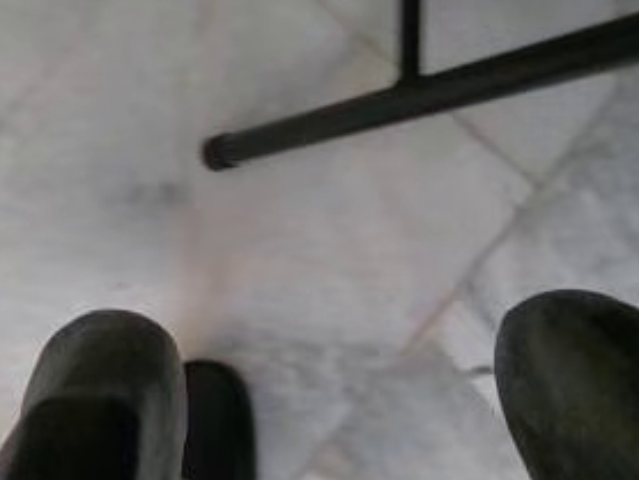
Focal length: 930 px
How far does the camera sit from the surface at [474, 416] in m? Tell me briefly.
About 0.663 m.
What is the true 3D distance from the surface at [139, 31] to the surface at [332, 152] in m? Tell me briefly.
Roughly 0.158 m.
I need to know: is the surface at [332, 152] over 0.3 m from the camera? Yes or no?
yes
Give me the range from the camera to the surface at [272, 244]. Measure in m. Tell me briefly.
Depth: 0.649 m.
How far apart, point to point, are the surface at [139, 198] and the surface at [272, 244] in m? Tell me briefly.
Roughly 0.098 m.
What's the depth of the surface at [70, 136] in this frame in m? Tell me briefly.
0.629 m from the camera.
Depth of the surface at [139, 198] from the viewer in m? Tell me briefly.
0.636 m.
